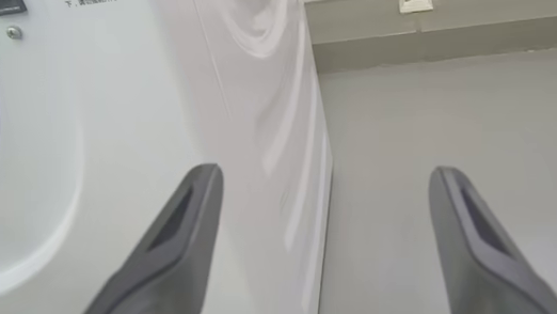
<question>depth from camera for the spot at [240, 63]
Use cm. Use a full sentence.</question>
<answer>Relative to the camera, the spot at [240, 63] sits at a depth of 41.5 cm.</answer>
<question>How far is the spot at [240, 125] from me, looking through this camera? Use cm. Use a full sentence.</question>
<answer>Looking through the camera, the spot at [240, 125] is about 40.2 cm away.</answer>
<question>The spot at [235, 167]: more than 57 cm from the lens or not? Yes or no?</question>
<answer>No</answer>
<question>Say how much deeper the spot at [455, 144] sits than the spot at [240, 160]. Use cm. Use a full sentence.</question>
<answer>The front-to-back separation from the spot at [240, 160] back to the spot at [455, 144] is 48.0 cm.</answer>
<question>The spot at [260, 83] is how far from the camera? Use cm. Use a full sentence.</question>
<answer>Looking through the camera, the spot at [260, 83] is about 46.9 cm away.</answer>
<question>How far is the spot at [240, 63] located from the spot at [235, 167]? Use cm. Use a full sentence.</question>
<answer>The estimated distance from the spot at [235, 167] to the spot at [240, 63] is 8.8 cm.</answer>
